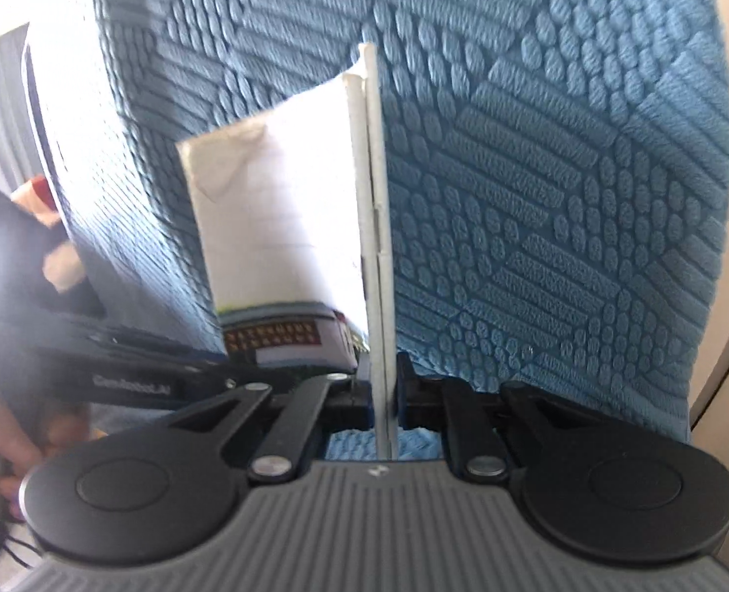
Q: Please determine how far apart the spot at (481, 59) and the spot at (640, 287) are.
1. 9 cm 2. 14 cm
A: 2. 14 cm
Q: I want to know how far the spot at (177, 40) is from the camera.
1. 16 cm 2. 6 cm 3. 27 cm 4. 10 cm
A: 1. 16 cm
Q: What's the depth to the spot at (442, 221)?
1. 18 cm 2. 48 cm 3. 78 cm 4. 29 cm
A: 1. 18 cm
